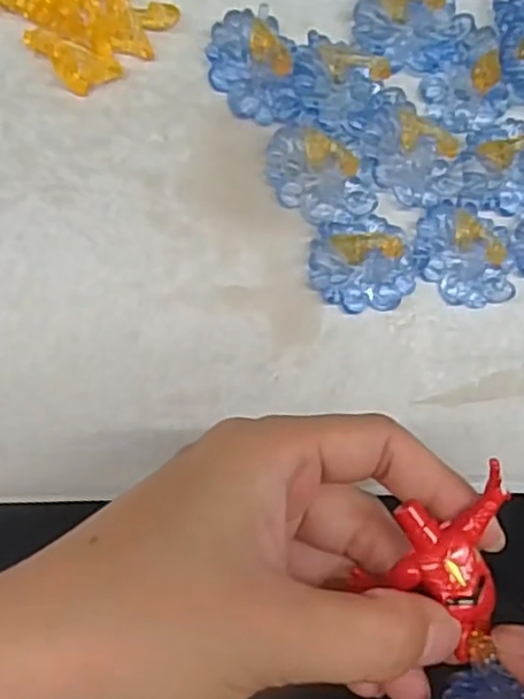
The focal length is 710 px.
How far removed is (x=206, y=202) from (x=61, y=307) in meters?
0.056

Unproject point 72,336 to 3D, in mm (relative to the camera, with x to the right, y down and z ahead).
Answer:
(-58, -4, 220)

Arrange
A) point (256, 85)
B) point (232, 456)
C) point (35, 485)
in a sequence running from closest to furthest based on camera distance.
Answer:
point (232, 456), point (35, 485), point (256, 85)

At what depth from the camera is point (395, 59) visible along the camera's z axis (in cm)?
24.2

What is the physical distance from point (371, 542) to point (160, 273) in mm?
104

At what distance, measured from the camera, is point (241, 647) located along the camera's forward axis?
0.141 m

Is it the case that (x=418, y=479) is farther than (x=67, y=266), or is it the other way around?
(x=67, y=266)

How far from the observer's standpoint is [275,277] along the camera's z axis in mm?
231

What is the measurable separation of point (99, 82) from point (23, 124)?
2.7 centimetres

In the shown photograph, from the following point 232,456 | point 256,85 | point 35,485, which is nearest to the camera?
point 232,456

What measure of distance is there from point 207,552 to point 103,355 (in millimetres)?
92

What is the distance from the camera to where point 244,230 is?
0.756 feet

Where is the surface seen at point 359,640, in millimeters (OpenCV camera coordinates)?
(20, 61, 147)

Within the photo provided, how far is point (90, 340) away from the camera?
221 mm

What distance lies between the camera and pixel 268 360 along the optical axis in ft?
0.745

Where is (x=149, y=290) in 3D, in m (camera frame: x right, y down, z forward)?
(-0.035, -0.018, 0.225)

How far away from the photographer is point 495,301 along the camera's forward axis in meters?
0.237

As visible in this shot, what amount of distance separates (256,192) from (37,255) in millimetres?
72

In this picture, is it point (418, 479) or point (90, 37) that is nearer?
point (418, 479)

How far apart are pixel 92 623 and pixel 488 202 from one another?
0.183 metres

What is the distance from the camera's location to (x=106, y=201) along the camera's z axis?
0.225m

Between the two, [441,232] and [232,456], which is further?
[441,232]

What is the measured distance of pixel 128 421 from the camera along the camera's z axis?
218 millimetres
